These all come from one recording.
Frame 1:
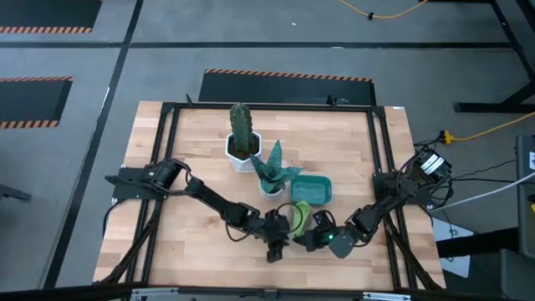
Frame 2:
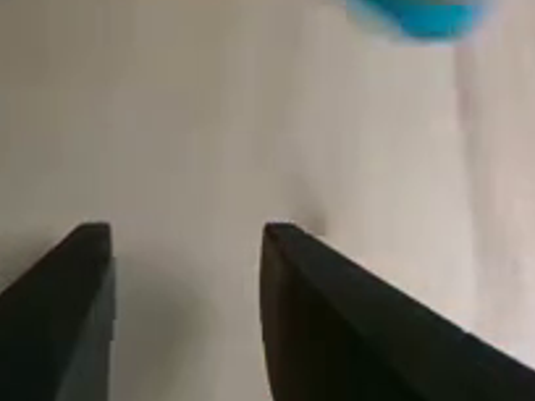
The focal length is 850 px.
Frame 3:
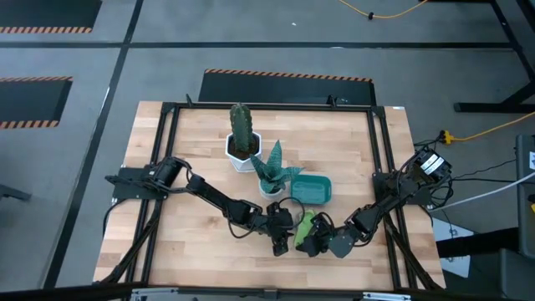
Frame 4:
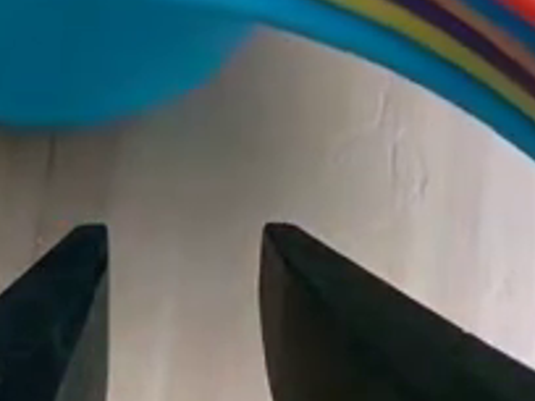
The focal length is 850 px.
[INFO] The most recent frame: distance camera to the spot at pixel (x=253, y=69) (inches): 5.7
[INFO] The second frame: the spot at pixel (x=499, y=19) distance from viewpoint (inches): 6.6
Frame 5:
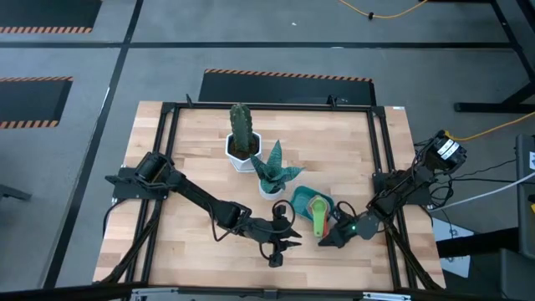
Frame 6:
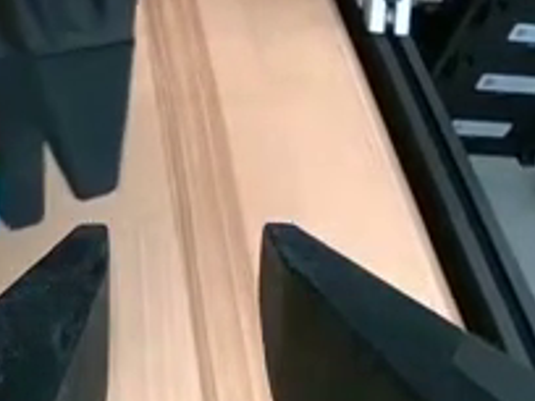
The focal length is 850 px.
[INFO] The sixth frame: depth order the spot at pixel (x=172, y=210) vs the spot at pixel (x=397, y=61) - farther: spot at pixel (x=397, y=61)
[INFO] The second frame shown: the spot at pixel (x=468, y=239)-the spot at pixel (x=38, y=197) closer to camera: spot at pixel (x=38, y=197)
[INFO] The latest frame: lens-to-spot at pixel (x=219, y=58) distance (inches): 14.1
